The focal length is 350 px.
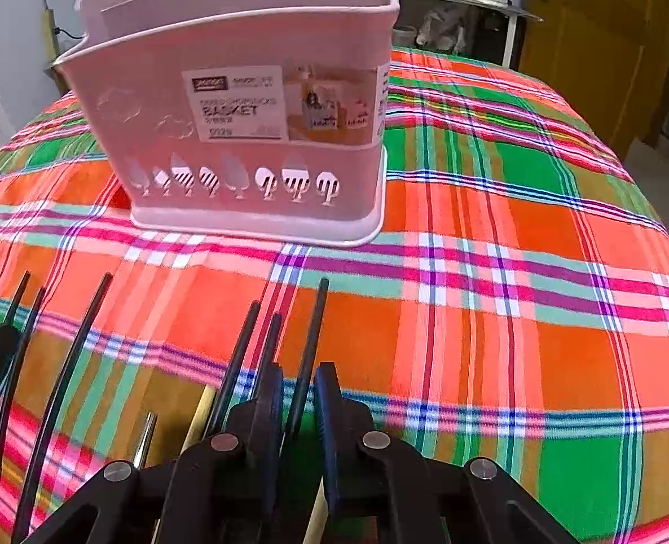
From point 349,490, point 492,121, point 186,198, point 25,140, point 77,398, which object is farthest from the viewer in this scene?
point 25,140

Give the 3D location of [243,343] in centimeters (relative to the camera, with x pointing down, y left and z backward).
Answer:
(2.9, 3.6, -13.4)

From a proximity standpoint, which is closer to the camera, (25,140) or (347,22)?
(347,22)

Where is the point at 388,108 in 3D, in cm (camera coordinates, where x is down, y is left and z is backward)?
(-12.0, -4.2, -23.4)

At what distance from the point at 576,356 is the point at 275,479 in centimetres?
13.4

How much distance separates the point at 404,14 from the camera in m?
1.171

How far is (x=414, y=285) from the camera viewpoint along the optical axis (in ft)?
0.492

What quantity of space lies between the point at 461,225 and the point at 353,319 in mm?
79

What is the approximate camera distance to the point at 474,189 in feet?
0.616

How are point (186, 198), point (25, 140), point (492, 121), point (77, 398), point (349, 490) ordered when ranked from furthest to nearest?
point (25, 140) → point (492, 121) → point (186, 198) → point (77, 398) → point (349, 490)

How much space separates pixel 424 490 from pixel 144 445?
10.3cm

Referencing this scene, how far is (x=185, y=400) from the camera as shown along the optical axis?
0.118m

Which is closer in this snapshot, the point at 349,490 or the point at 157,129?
the point at 349,490

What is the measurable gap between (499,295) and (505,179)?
8.9 centimetres

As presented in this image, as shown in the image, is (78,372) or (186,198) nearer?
(78,372)

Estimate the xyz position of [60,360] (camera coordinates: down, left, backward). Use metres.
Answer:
(0.042, 0.130, -0.124)

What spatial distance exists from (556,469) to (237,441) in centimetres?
11.7

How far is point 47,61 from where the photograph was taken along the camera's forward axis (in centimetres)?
81.5

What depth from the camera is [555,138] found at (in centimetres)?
22.1

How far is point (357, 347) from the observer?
133 mm

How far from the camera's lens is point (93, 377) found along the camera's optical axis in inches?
4.76

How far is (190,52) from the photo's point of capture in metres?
0.096

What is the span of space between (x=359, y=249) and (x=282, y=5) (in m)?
0.118
